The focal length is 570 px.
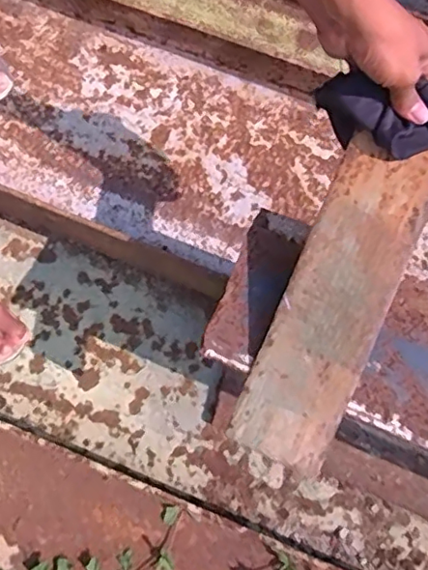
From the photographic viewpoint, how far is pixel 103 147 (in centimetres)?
87.8

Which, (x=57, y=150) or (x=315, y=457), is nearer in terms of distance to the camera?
(x=315, y=457)

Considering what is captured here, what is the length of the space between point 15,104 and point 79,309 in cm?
34.0

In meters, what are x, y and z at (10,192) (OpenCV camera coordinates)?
(-0.280, -0.128, 0.785)

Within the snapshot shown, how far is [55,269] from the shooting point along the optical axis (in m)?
0.941

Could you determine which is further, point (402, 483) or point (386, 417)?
point (402, 483)

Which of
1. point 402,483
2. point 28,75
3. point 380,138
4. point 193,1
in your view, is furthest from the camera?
point 193,1

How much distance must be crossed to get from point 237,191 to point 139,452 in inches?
15.94

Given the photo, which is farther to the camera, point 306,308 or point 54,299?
point 54,299

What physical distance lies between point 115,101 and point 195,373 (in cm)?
44.5

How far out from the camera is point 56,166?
0.874 meters

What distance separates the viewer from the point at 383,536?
807 mm

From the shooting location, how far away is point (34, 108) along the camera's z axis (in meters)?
0.896

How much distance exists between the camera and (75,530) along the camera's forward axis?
3.142ft

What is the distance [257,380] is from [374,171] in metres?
0.217

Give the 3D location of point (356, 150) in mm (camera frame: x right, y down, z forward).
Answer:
(130, -123, 511)

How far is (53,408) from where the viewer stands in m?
0.863

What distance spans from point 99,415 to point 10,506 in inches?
10.38

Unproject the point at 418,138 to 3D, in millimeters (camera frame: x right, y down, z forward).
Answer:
(181, -129, 495)

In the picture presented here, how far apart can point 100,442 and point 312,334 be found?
44.6 centimetres

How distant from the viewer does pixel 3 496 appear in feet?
3.213

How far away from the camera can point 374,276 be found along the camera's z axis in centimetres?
51.5

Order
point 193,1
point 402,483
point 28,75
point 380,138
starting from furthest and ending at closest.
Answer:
point 193,1, point 28,75, point 402,483, point 380,138
